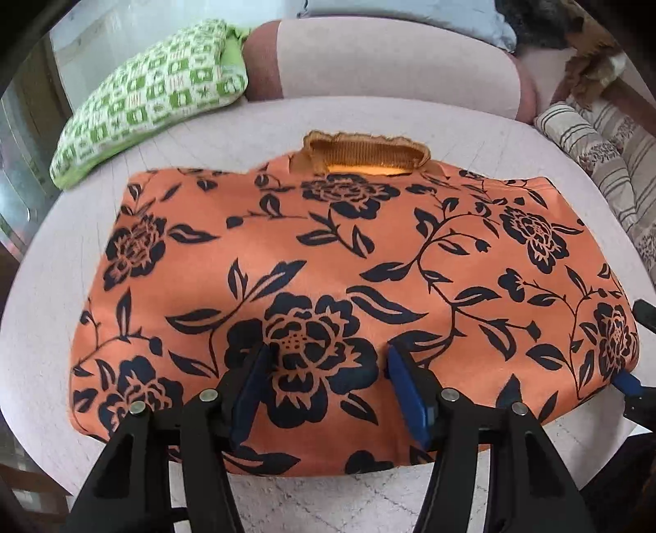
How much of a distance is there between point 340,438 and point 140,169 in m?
0.449

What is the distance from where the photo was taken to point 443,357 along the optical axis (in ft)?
0.374

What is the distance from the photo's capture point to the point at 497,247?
0.516 ft

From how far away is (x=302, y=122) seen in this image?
336mm

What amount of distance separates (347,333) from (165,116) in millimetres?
519

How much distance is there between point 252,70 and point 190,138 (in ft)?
0.832

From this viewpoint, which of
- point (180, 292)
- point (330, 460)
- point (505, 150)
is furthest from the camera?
point (505, 150)

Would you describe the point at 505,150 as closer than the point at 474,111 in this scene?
Yes

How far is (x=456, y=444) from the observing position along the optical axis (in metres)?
0.052

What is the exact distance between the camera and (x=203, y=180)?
0.185 metres

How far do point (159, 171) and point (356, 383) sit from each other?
24.8 centimetres

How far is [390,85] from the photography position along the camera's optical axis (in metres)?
0.433

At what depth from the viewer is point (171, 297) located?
130 mm

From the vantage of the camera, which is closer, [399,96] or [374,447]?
[374,447]

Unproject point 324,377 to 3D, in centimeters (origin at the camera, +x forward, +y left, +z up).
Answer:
(11.2, 0.1, -4.6)

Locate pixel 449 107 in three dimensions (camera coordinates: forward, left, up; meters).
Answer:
(0.411, -0.269, 0.381)

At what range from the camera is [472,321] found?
0.125 metres

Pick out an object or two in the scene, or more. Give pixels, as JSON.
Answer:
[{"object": "striped cushion", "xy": [606, 163]}, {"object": "pale quilted sofa seat", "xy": [41, 328]}, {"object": "sofa backrest", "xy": [369, 61]}]
